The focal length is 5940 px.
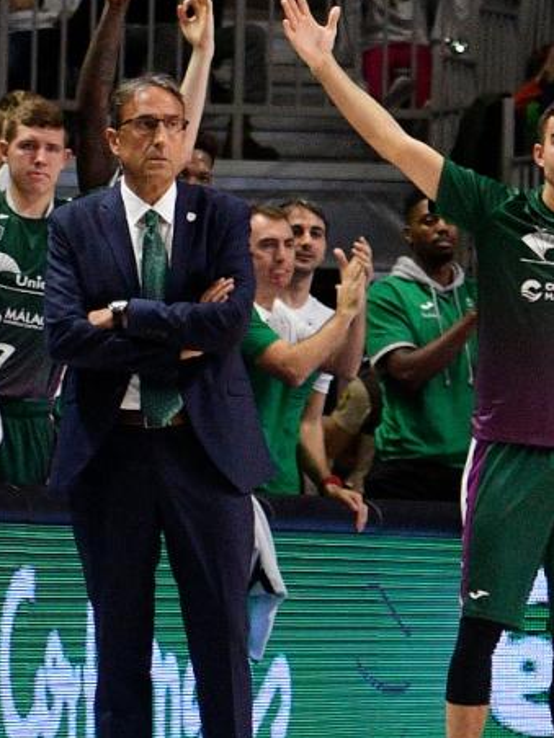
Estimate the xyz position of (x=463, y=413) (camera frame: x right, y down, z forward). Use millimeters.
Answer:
(747, 180, 23848)

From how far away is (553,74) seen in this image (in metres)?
32.1

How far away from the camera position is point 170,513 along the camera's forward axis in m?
15.8

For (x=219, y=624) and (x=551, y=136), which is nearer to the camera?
(x=219, y=624)

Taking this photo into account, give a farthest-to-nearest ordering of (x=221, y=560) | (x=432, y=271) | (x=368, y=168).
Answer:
(x=368, y=168) > (x=432, y=271) > (x=221, y=560)

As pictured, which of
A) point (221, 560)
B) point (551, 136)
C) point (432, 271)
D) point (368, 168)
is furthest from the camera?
point (368, 168)

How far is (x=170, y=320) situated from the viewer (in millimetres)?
15706

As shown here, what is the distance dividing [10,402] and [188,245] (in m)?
4.26

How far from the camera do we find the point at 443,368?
75.1 ft

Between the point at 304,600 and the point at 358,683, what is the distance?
0.94m

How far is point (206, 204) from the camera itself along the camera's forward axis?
1635 centimetres

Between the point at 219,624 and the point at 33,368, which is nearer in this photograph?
the point at 219,624

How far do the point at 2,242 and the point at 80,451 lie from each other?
13.1 feet

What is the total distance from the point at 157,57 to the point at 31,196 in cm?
1355

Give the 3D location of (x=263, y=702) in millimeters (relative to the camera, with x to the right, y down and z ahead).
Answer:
(-49, 1266, 22498)

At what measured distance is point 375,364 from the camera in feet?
76.3

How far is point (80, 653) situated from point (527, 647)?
4.17m

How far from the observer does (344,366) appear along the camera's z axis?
21.5m

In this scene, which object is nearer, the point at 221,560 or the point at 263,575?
the point at 221,560

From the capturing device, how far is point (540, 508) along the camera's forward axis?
60.9 ft

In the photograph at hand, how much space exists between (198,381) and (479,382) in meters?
3.05

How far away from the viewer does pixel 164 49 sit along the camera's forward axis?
3319cm

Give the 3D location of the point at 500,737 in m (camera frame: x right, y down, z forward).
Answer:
(0.93, 1.53, 24.62)
